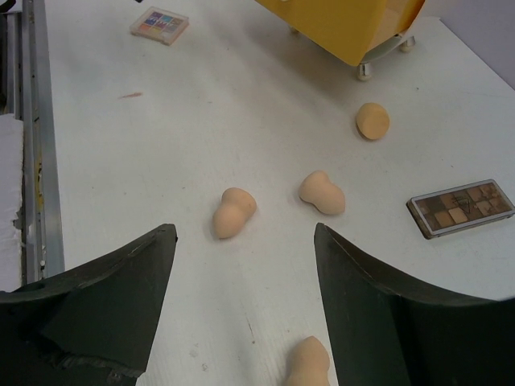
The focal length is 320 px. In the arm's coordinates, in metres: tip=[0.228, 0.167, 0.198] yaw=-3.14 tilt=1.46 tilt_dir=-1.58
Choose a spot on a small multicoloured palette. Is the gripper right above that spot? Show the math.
Small multicoloured palette: at (449, 211)
Going straight down, the gripper lands at: (229, 317)
Gap right in the picture ≈ 0.258 m
Gap up in the picture ≈ 0.129 m
Picture right, in the arm's axes = (cos(yaw), sin(yaw)) = (cos(-3.14), sin(-3.14)) = (-1.000, -0.002)
Picture up, in the arm's axes = (-sin(yaw), cos(yaw)) = (0.002, -1.000)
Move = gap right · picture right + gap up · picture up = 0.258 · (-1.000, -0.002) + 0.129 · (0.002, -1.000) = (-0.258, -0.130) m
Goal = tip + move = (0.228, 0.167) + (-0.258, -0.130) = (-0.030, 0.037) m
Distance to move = √((-0.258)² + (-0.130)²) = 0.289 m
Lined up (within 0.02 m)? 0.289 ≥ 0.02, so no
